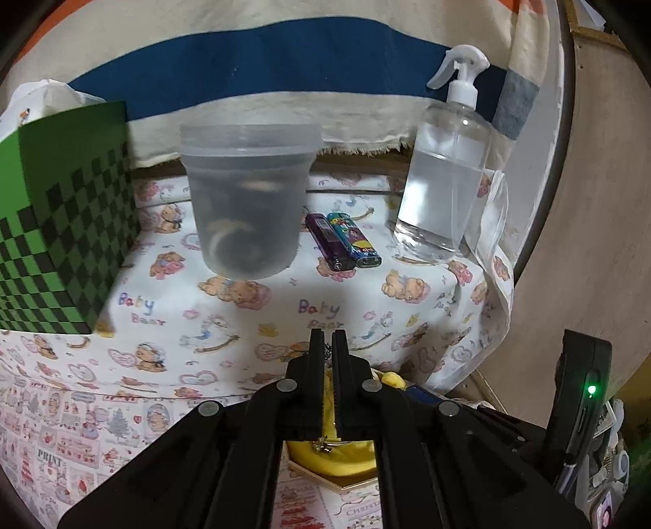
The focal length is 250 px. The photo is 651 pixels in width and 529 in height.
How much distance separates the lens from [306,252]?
20.4cm

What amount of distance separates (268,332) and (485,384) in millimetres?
320

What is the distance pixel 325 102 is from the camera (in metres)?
0.160

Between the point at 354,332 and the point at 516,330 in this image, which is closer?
the point at 354,332

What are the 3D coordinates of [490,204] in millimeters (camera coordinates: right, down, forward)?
(168, -67, 203)

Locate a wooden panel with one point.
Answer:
(590, 204)

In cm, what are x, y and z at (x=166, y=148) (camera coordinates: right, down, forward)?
(-13.4, -10.5, 16.3)

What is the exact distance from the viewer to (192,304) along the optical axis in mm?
148

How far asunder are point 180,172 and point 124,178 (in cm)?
5.7

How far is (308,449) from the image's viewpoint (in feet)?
0.557

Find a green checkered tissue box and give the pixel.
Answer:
(61, 228)

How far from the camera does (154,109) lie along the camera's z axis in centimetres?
13.6

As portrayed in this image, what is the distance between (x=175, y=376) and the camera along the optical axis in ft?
0.587

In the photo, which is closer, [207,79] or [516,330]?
[207,79]

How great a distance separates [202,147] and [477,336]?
1.244 feet

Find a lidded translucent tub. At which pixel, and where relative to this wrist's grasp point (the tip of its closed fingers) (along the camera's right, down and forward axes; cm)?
(248, 204), offset (-4.4, -7.4, 0.8)

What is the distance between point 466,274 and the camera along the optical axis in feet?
0.698

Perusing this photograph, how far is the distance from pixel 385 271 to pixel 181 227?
0.632ft

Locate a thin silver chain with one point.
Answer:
(328, 351)

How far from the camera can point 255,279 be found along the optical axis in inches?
6.65

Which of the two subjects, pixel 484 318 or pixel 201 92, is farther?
pixel 484 318

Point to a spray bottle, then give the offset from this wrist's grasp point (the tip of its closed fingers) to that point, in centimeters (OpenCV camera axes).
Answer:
(444, 183), offset (11.2, -11.6, 7.2)
